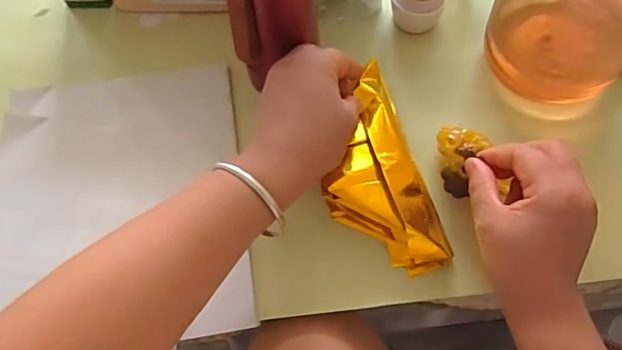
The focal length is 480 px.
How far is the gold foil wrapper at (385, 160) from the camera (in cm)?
40.0
